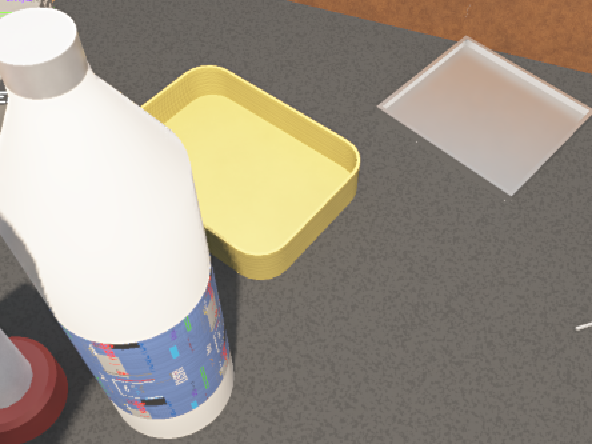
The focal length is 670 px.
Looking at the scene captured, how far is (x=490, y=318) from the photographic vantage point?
52.0 centimetres

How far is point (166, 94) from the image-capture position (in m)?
0.618

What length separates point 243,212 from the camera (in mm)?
578

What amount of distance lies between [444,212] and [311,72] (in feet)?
0.689

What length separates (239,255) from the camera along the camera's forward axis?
0.521 metres

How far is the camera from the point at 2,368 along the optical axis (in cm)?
41.8

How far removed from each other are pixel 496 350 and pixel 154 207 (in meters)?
0.325

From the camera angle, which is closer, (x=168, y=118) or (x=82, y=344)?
(x=82, y=344)

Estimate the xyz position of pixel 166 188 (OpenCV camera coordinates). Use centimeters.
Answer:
(-5.5, -1.4, 28.8)

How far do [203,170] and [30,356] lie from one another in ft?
0.723

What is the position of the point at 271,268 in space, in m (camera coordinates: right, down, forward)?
(-0.019, 0.037, 0.531)

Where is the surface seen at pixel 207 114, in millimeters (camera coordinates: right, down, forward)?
(-84, -102, 645)

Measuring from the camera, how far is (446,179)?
1.976ft

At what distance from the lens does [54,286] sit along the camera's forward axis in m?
0.299

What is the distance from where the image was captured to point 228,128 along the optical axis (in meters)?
0.634

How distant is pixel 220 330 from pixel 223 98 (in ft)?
1.010

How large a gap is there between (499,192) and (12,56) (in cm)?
44.9

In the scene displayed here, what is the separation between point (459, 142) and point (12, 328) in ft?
1.363

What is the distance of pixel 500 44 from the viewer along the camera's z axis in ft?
3.649
